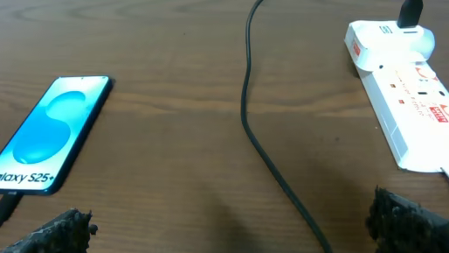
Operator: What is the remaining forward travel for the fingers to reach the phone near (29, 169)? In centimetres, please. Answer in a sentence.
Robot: Along where the gripper points, the separation between its tips and the phone near (29, 169) is 14.2 cm.
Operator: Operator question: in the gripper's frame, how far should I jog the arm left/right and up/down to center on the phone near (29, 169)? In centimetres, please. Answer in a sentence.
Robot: The sideways and vertical offset from the gripper's axis to the phone near (29, 169) is 17.2 cm left and 7.3 cm down.
